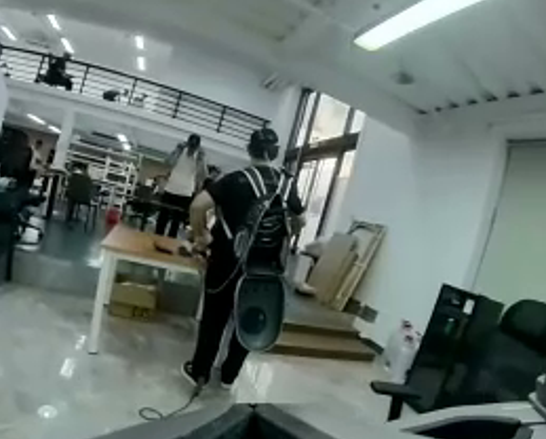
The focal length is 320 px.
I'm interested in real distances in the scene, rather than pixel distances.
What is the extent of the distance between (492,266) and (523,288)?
384 millimetres

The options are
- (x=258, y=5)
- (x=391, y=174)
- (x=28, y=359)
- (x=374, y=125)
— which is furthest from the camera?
(x=374, y=125)

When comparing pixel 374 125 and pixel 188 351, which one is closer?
pixel 188 351

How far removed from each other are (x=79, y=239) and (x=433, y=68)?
4.305 m

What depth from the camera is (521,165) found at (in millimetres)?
2710

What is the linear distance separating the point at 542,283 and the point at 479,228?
0.778 metres

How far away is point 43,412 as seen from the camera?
1139 millimetres

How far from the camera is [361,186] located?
4681mm

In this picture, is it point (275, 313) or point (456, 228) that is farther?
point (456, 228)

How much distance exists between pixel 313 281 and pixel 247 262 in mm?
2917

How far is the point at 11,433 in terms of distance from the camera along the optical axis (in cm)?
93.1

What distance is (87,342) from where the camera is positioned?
1.918 meters

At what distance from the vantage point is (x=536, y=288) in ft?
7.578

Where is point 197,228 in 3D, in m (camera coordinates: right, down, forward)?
(-0.471, 0.056, 1.944)

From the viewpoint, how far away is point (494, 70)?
241.2cm

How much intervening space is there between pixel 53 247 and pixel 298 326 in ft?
8.890

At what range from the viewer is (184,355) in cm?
222.2

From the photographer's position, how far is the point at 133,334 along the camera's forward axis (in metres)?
2.288

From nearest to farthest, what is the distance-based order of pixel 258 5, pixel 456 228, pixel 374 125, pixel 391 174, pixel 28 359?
pixel 28 359 < pixel 258 5 < pixel 456 228 < pixel 391 174 < pixel 374 125

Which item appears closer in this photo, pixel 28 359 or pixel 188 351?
pixel 28 359

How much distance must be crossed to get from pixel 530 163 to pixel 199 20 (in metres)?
3.355

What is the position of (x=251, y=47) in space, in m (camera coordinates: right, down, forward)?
(-0.183, -1.668, 2.928)

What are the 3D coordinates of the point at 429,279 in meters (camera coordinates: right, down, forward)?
(1.671, 0.614, 3.211)
